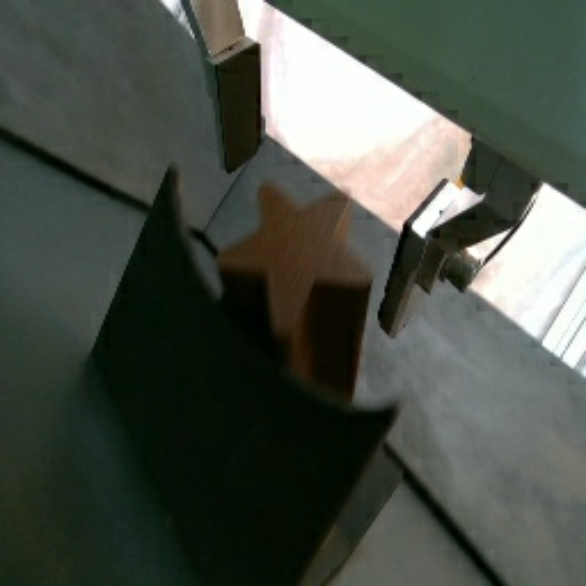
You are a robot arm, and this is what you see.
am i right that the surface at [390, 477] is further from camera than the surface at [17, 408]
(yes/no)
yes
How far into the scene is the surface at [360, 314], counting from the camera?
around 12.5 cm
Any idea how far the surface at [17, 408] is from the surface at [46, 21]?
around 30.9 cm
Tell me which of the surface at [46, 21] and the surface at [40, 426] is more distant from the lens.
the surface at [46, 21]
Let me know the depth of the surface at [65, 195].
around 28.3 cm
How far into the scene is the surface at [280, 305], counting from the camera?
around 11.9 cm
